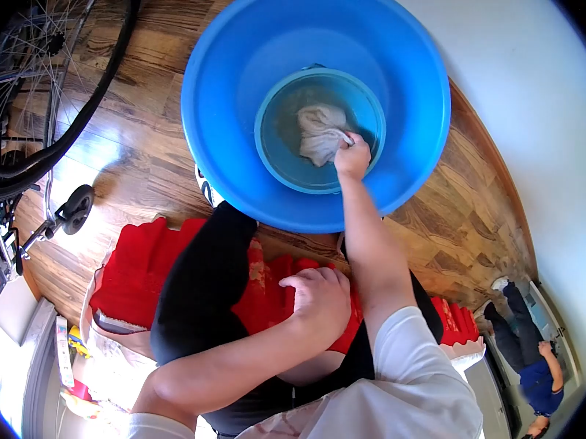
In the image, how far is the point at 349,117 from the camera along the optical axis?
52.0 cm

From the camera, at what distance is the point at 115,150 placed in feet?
1.67

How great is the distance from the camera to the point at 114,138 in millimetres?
486

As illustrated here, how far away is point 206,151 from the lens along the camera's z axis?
40.4 cm

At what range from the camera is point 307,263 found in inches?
29.75

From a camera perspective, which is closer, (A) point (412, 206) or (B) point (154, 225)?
(B) point (154, 225)

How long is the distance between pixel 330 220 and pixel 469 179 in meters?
0.69

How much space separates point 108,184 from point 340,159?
74.3 cm

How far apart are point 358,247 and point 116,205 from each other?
797 mm

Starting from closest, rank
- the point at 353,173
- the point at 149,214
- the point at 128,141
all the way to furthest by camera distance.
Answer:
the point at 353,173, the point at 128,141, the point at 149,214

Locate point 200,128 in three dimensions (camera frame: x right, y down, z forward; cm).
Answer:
(-17.5, -17.5, 37.9)

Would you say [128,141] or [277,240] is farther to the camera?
[277,240]

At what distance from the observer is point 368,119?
0.47 meters

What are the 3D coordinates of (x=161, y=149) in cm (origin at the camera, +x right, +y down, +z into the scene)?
(-38.1, -20.6, 54.5)

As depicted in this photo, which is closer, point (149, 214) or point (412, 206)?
point (149, 214)

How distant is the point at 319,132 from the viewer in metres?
0.53

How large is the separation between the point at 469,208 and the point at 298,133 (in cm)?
85.3

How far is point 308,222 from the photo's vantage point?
53.0cm

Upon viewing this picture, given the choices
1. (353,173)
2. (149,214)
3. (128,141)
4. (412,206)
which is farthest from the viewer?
(412,206)

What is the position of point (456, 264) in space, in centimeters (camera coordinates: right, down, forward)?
(94.3, 25.6, 102.3)

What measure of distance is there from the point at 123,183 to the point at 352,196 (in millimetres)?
704

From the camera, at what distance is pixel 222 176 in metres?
0.45

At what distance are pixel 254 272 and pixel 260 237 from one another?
15.8 cm
